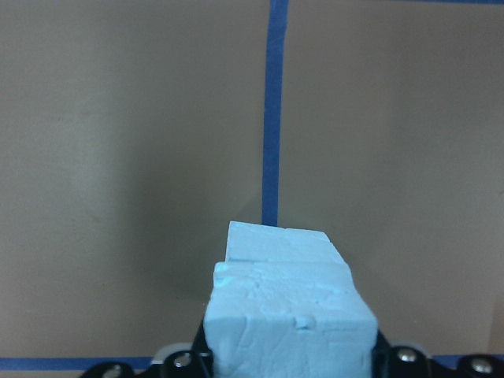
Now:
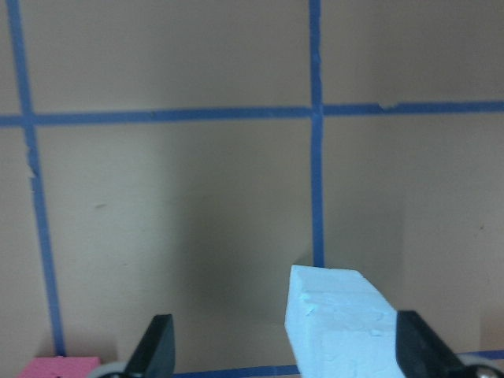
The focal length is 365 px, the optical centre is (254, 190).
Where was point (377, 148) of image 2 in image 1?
[367, 52]
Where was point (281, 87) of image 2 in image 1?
out of view
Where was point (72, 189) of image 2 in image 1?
out of view
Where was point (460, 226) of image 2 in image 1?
[480, 180]
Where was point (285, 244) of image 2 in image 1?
[222, 189]
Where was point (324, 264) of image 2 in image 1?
[276, 222]
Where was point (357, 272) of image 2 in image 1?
[322, 234]
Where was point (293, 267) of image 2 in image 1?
[231, 224]
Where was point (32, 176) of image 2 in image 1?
out of view
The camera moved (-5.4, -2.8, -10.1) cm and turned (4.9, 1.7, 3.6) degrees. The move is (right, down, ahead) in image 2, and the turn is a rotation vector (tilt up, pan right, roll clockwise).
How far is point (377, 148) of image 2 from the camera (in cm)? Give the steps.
Match in image 1: (367, 52)
Lens distortion: small
Without the rotation = (367, 52) rotated by (-4.9, -1.7, -3.6) degrees = (345, 81)
Shift in y = 81 - 148 = -67 px
Pixels from centre = 81 - 190 = -109 px
Depth = (focal length × move down - pixels from centre × move ahead) / shift = (365 × (-2.8) - (-109) × (-10.1)) / (-67) = (-1022 - 1100.9) / (-67) = -2122.9 / (-67) = 31.7 cm
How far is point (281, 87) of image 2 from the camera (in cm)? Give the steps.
Match in image 1: out of view, so can't triangulate
Depth by eye ≈ 30.6 cm
